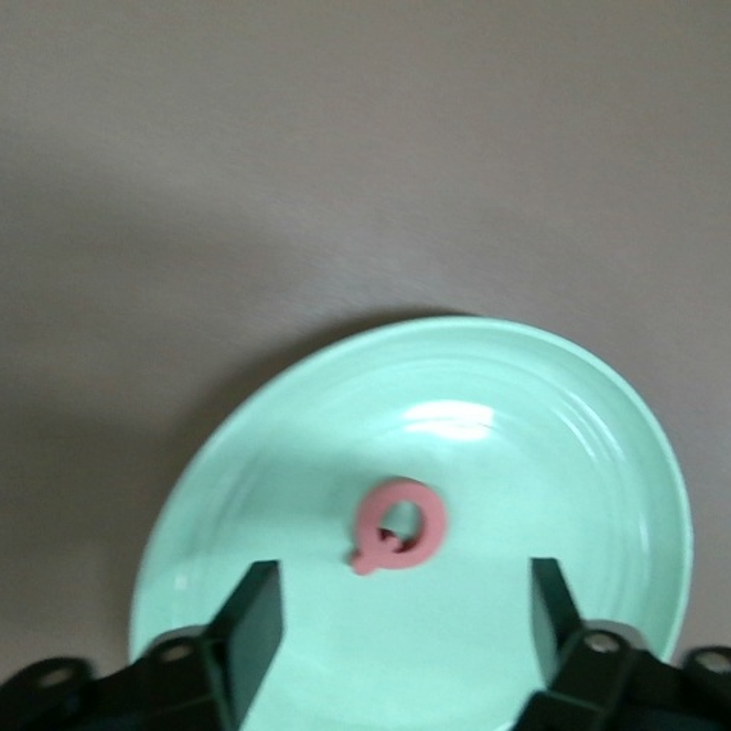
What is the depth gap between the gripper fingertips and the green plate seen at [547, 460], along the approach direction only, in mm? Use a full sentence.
Depth-wise, along the approach, the green plate lies in front of the fingers by 62 millimetres.
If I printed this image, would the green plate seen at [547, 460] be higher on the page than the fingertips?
Yes.
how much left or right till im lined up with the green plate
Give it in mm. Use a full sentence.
The left/right gap between the gripper fingers and the green plate measures 51 millimetres right.
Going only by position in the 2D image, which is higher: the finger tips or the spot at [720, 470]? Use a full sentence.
The spot at [720, 470] is higher in the 2D image.
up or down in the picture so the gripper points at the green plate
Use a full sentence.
In my own camera frame, to point at the green plate I have to go up.
